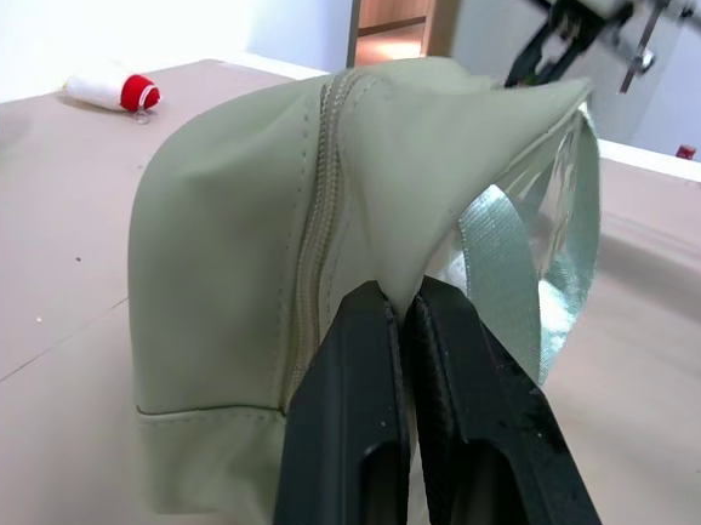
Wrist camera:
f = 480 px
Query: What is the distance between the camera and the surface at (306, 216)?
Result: 0.113 m
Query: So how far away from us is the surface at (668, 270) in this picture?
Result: 0.397 m
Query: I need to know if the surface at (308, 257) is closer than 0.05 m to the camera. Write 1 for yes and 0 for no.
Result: 0
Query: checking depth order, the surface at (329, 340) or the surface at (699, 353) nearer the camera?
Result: the surface at (329, 340)
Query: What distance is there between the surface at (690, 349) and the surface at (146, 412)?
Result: 0.336 m
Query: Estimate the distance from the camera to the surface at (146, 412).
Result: 0.135 m
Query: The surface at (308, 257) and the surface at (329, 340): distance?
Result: 0.047 m
